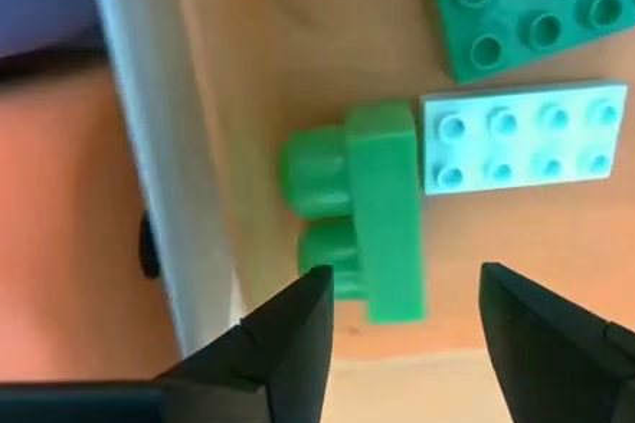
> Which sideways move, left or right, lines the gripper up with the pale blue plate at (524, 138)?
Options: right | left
right
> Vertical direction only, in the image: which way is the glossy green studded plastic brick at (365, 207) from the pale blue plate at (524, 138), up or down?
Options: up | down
down
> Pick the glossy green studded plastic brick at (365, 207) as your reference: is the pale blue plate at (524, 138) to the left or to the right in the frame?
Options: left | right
right
